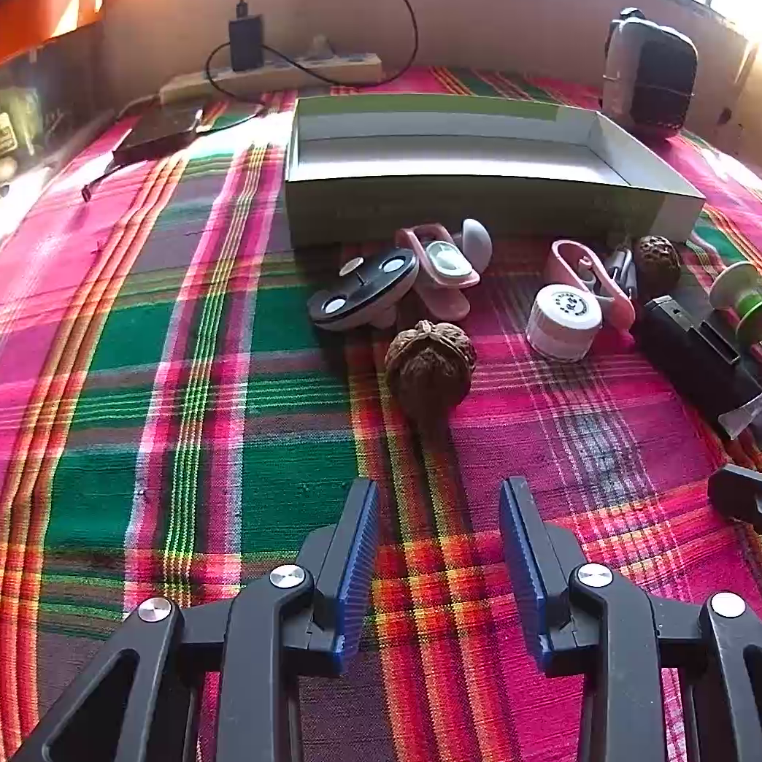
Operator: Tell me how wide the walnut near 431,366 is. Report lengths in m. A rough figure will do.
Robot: About 0.03 m
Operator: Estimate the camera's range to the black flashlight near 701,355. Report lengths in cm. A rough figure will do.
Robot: About 15 cm
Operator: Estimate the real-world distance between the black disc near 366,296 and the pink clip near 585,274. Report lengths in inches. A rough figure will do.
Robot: About 4 in
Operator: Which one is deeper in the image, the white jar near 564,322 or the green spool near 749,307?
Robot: The green spool
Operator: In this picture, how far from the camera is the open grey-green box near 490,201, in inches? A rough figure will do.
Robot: About 8 in
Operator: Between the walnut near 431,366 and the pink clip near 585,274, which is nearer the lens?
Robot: The walnut
